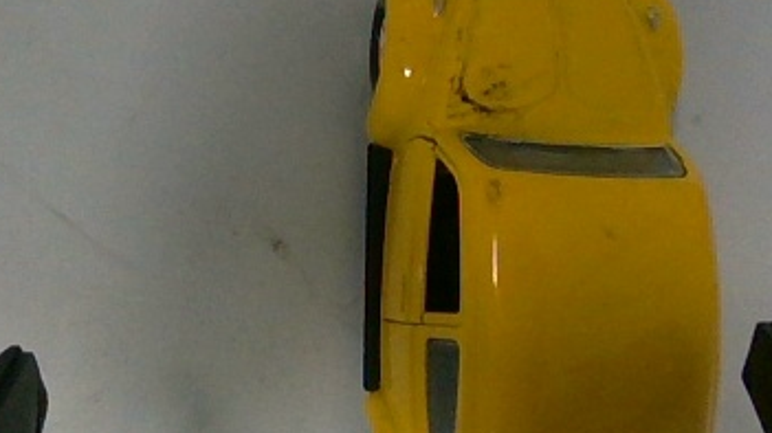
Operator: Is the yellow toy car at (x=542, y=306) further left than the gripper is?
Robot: no
